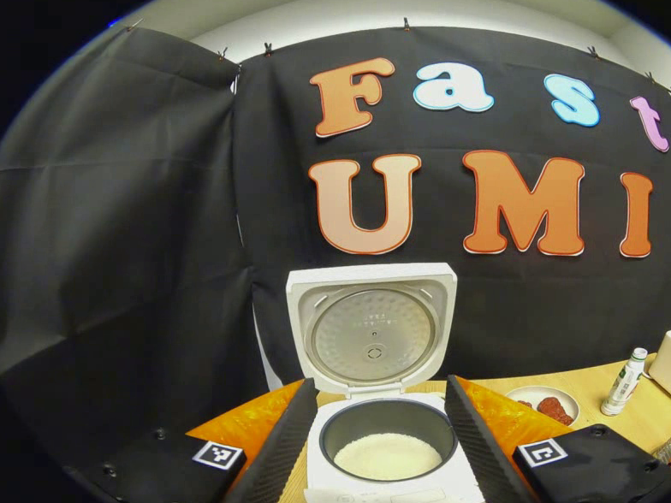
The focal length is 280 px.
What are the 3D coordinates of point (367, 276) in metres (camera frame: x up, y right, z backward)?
(-0.037, 0.041, -0.346)

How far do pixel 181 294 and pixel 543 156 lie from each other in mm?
1100

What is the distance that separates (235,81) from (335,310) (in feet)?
3.94

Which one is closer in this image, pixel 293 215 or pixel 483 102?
pixel 483 102

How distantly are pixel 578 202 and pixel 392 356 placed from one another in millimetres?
679

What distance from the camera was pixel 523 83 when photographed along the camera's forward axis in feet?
1.76

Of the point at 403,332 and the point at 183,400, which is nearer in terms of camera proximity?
the point at 403,332

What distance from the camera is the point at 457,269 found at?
2.222 feet

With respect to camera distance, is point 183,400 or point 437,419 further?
point 183,400

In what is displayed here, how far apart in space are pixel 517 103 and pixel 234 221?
3.359 feet

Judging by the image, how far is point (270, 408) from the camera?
10.8 centimetres

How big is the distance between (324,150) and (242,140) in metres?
0.36

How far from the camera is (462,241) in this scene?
2.183 feet

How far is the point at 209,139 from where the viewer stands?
2.697 ft

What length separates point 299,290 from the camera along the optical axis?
35.7cm

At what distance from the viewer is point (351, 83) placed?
75.9cm

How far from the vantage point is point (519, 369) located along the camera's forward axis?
61.2cm

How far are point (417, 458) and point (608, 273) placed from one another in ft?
2.48

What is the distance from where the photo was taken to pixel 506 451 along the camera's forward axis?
0.06 metres

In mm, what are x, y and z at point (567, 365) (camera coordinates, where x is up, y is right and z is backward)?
(-395, 707, -543)

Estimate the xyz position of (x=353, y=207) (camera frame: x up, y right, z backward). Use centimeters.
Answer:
(14.6, 5.1, -78.6)
